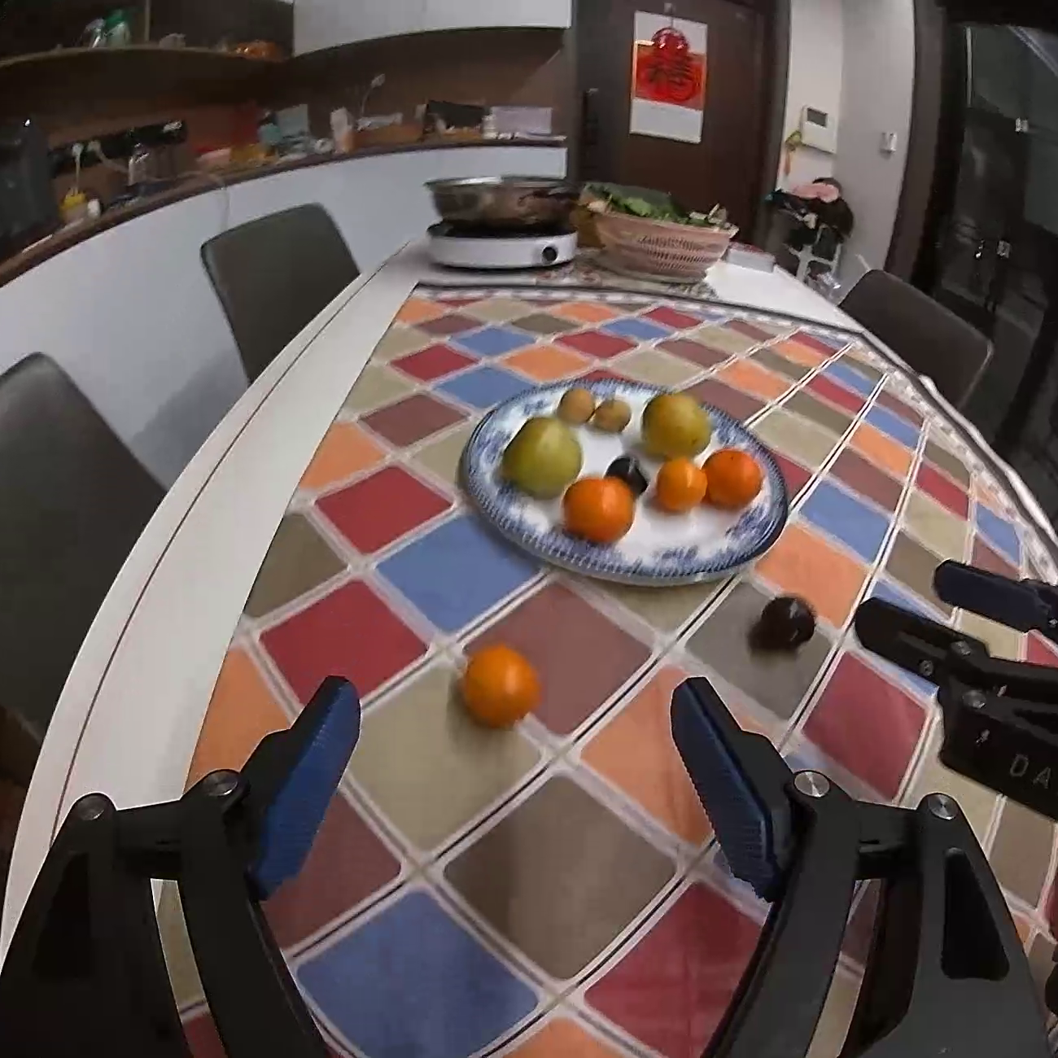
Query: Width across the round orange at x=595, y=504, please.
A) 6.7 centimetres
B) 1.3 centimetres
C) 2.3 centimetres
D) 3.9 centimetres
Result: D
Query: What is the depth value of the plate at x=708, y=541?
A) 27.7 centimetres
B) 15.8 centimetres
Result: A
